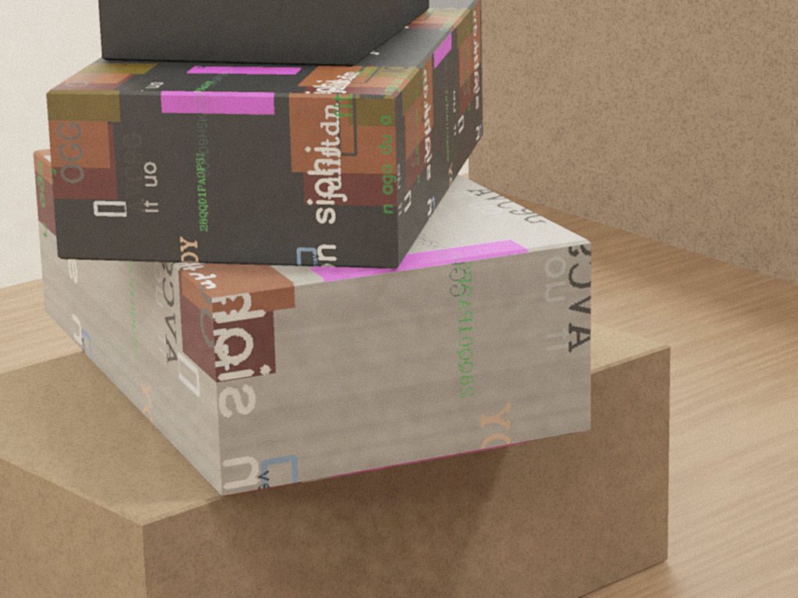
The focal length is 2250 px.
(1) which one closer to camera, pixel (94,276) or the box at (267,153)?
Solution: box at (267,153)
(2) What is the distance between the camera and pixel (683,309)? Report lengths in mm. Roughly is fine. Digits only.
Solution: 908
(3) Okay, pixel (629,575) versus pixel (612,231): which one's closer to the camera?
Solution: pixel (629,575)
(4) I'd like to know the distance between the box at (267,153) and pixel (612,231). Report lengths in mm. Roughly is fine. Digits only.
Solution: 495
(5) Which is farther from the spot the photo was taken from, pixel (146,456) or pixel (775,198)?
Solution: pixel (775,198)
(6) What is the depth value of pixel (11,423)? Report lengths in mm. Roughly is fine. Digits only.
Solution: 601
